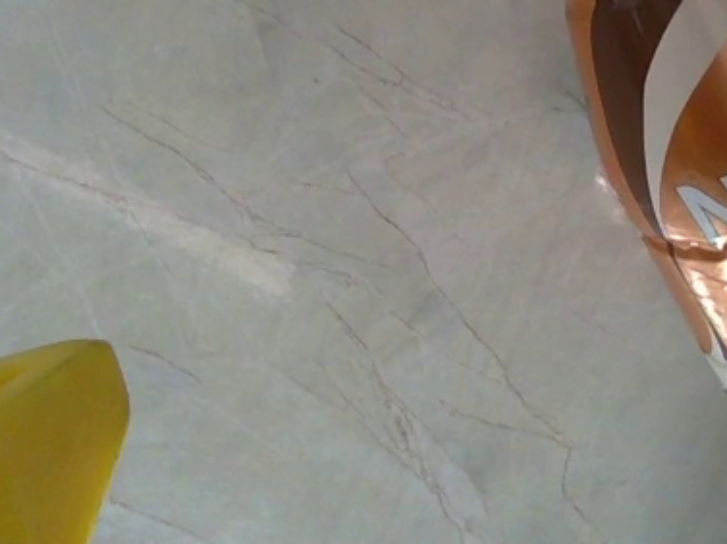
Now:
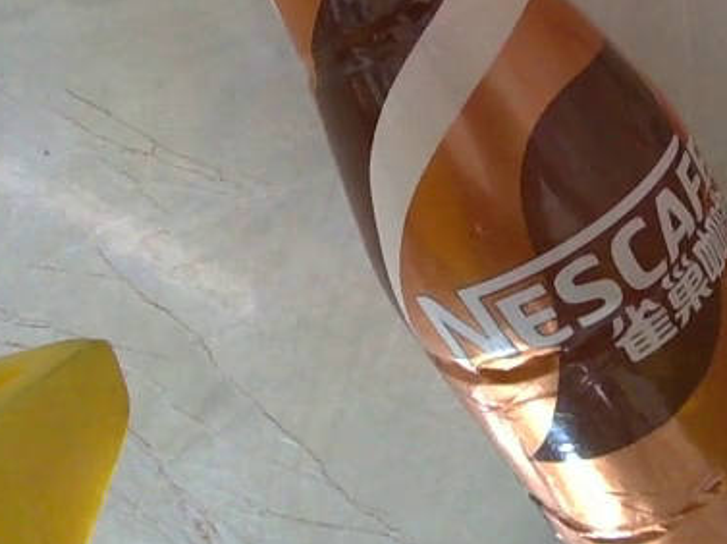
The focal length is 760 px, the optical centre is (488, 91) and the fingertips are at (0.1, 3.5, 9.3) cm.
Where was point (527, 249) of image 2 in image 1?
out of view
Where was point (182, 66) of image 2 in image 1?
[431, 9]
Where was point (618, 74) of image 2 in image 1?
out of view
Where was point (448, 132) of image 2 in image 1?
[724, 45]
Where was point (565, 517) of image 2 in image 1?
out of view
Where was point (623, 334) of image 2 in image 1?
out of view
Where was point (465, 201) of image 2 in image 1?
out of view
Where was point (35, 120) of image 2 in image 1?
[310, 52]
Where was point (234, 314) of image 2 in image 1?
[449, 230]
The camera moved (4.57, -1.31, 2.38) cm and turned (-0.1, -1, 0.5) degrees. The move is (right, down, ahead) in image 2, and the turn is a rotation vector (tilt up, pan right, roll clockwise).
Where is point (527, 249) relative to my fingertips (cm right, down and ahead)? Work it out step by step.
In image 1: out of view, so can't triangulate
Depth by eye ≈ 10.1 cm
Right of the camera = (x − centre x) × depth ÷ focal length = (527 − 488) × 10.1 ÷ 760 = 0.5 cm
Down from the camera = (y − centre y) × depth ÷ focal length = (249 − 91) × 10.1 ÷ 760 = 2.1 cm
Offset = (right, down, depth) − fingertips = (0.5, 2.1, 10.1) − (0.1, 3.5, 9.3) = (0.4, -1.4, 0.8) cm
Is that point where the fingertips would close? maybe
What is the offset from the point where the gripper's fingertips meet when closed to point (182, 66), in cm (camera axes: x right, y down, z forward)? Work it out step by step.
In image 1: (431, 9)
Lens distortion: small
Without the rotation = (431, 9) rotated by (0.1, 1, -0.5) degrees = (444, 8)
Disparity in x = 444 − 182 = 262 px
Pixels from centre = 444 − 488 = -44 px
Depth = (focal length × move right − pixels from centre × move ahead) ÷ disparity = (760 × 4.57 − (-44) × 2.38) ÷ 262 = (3473.2 − (-104.72)) ÷ 262 = 3577.92 ÷ 262 = 13.7 cm
Right of the camera = (x − centre x) × depth ÷ focal length = (182 − 488) × 13.7 ÷ 760 = -5.5 cm
Down from the camera = (y − centre y) × depth ÷ focal length = (66 − 91) × 13.7 ÷ 760 = -0.5 cm
Offset = (right, down, depth) − fingertips = (-5.5, -0.5, 13.7) − (0.1, 3.5, 9.3) = (-5.6, -4.0, 4.4) cm
Is that point where the fingertips would close? no
